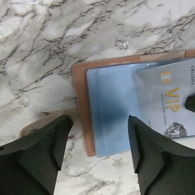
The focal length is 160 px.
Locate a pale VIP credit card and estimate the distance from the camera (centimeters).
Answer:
[172,102], 14.5 centimeters

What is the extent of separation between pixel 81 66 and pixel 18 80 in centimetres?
5.3

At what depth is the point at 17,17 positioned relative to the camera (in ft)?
0.366

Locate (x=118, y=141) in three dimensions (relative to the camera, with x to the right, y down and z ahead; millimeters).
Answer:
(23, 46, 168)

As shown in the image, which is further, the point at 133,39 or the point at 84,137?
the point at 84,137

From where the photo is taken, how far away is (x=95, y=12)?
11.7cm

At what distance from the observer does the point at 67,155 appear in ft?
0.583

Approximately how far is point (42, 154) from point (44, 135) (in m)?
0.011

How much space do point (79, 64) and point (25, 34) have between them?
0.044m

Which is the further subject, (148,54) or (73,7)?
(148,54)

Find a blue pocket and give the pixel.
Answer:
(111,110)

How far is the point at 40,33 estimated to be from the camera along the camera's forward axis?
11.8cm

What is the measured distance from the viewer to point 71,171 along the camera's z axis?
0.625ft

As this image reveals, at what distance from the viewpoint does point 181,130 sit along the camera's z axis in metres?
0.163

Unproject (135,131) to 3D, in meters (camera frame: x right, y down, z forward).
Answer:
(0.027, 0.024, 0.108)

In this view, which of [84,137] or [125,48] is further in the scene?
[84,137]

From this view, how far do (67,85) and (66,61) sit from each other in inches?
0.83

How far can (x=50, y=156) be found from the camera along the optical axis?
0.099 meters

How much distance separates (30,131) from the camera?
15.5 cm
